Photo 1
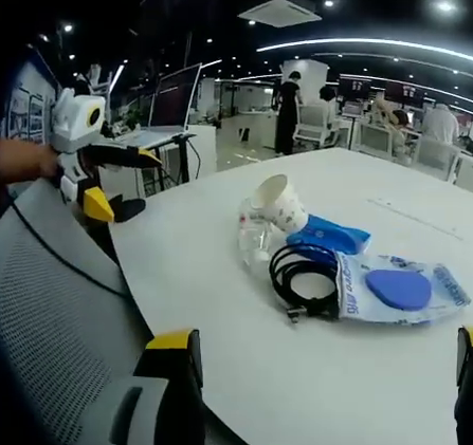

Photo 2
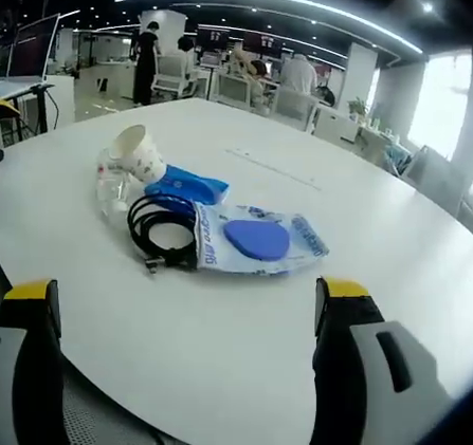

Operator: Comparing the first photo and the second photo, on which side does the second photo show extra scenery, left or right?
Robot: right
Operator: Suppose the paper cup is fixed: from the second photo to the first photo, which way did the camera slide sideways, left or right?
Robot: left
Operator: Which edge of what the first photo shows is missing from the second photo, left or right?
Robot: left
